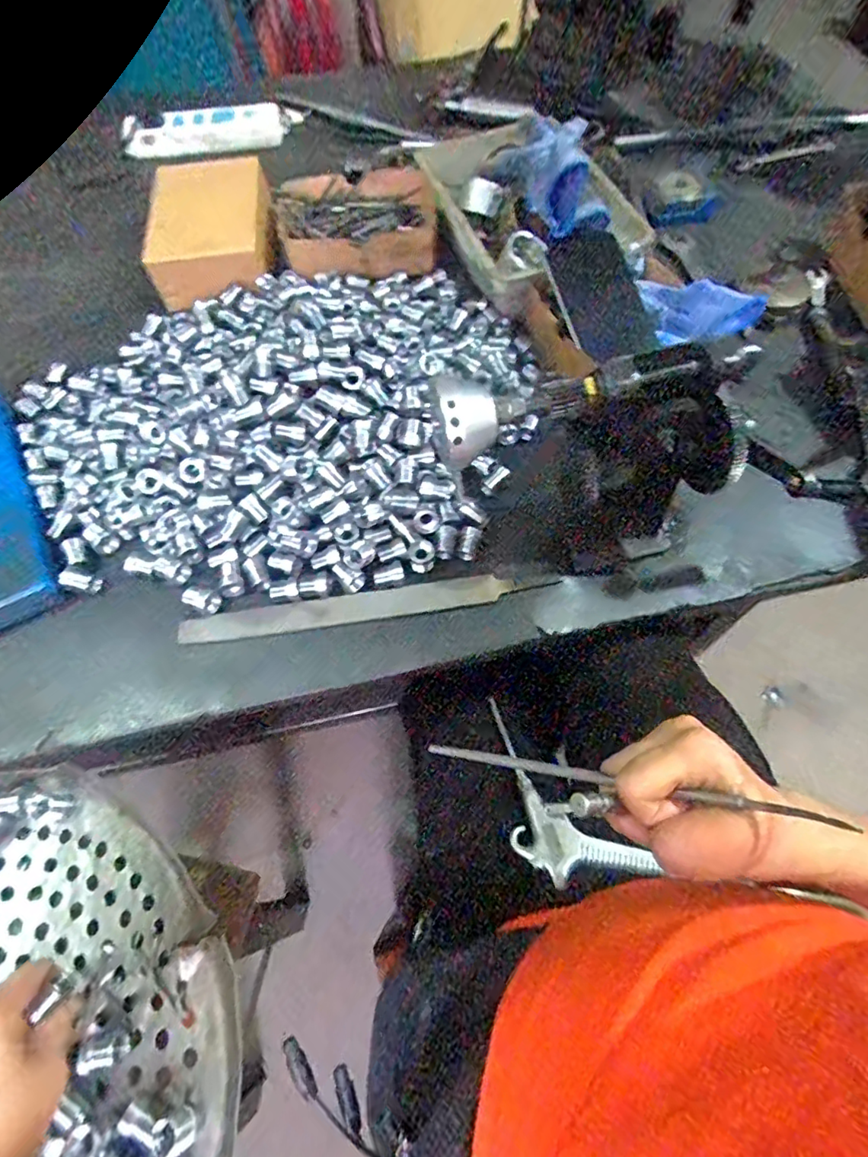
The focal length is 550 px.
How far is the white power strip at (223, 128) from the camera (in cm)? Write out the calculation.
Edge pixels: (121, 137), (304, 120)
Physical size ≈ 24.9 cm
Size in the image = √((304 - 121)² + (137 - 120)²) = 184 px
Distance from the camera = focal length × physical size / size in the image = 550 × 24.9 / 184 = 74.4 cm
